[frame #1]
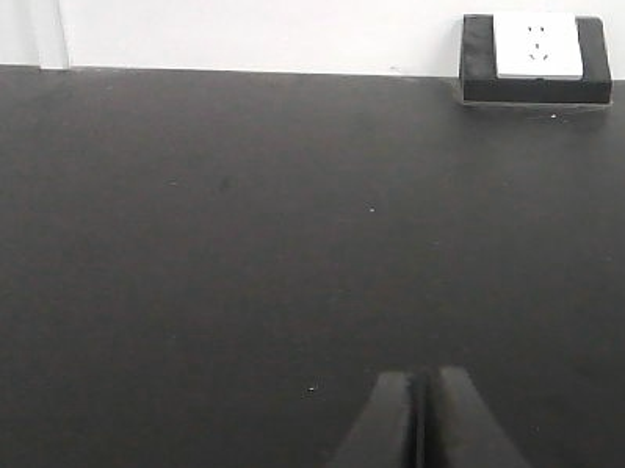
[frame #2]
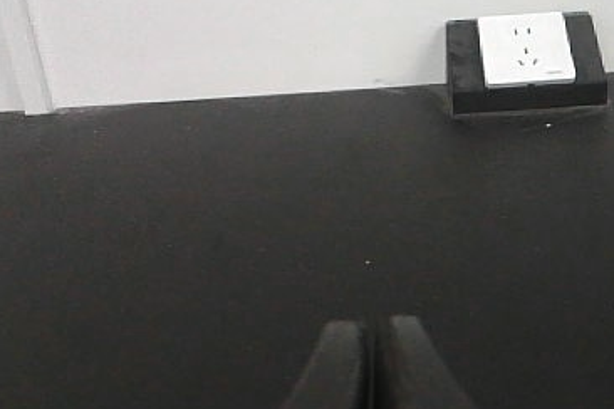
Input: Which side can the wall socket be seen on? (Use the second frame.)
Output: right
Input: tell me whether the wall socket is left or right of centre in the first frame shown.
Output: right
